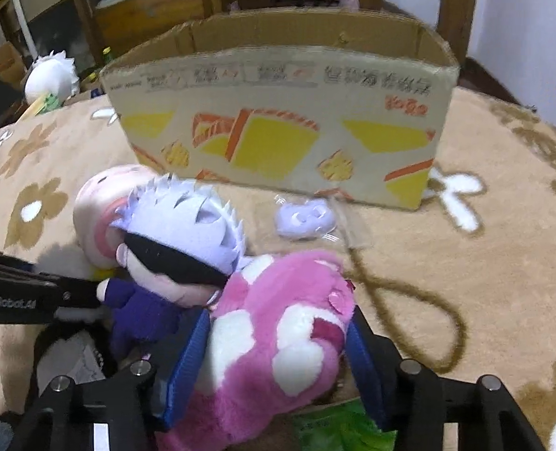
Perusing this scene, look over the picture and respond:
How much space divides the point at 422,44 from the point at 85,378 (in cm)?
36.3

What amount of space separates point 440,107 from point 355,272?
0.358 ft

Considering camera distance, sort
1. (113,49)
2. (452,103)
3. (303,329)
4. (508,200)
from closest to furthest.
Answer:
1. (303,329)
2. (508,200)
3. (452,103)
4. (113,49)

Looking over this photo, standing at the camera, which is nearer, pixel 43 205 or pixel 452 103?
pixel 43 205

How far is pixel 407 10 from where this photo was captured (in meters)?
1.665

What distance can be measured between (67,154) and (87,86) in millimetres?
904

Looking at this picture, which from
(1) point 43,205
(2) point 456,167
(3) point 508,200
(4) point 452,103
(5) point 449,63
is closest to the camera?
(5) point 449,63

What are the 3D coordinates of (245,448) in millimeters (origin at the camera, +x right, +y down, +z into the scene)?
(-16, 114, 114)

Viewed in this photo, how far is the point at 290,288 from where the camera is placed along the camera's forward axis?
0.109 m

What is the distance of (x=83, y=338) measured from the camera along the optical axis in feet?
0.503

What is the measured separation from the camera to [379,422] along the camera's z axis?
0.202 ft

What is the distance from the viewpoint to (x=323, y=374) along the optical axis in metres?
0.084

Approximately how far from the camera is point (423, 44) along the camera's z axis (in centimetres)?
19.0

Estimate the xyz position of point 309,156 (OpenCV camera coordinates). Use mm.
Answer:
(20, -45, 184)

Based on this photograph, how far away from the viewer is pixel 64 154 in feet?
1.040

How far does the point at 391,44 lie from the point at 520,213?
0.190m

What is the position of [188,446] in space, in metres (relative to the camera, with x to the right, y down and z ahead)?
(-0.035, 0.087, 0.085)

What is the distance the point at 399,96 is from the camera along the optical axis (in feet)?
0.430

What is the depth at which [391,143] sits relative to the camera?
0.156 m

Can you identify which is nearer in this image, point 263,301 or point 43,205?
point 263,301

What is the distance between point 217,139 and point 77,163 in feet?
0.763

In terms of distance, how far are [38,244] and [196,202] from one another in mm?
207
